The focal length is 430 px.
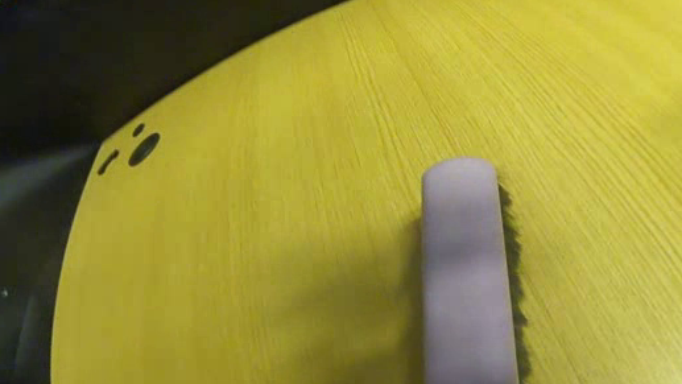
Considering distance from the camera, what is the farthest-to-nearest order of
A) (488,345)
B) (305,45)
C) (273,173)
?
(305,45), (273,173), (488,345)

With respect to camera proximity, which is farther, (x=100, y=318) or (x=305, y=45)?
(x=305, y=45)

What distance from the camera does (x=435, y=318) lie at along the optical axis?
0.137 m

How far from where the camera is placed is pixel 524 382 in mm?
150

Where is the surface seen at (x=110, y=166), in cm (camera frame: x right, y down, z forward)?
(-29.7, -4.9, 48.1)

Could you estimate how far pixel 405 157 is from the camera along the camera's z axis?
266 millimetres

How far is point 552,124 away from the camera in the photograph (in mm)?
234

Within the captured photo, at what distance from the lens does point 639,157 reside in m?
0.193

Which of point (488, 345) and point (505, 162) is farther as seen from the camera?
point (505, 162)

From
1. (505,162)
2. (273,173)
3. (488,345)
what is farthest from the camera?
(273,173)

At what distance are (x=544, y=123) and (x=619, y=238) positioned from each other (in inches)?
3.93

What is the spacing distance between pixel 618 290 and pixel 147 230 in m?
0.360

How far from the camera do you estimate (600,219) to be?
0.182 metres

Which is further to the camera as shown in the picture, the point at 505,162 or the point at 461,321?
the point at 505,162

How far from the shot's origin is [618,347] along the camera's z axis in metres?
0.140

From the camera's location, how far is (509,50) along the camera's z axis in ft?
0.979

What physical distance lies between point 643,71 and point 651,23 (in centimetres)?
9.0

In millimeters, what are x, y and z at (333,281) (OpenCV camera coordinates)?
(-5, 56, 231)

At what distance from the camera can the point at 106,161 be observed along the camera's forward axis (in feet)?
1.593

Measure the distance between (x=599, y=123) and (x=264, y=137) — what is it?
254mm

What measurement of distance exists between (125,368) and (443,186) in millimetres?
270

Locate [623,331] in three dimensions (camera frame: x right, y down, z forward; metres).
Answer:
(0.121, 0.067, 0.143)

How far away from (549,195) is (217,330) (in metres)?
0.220
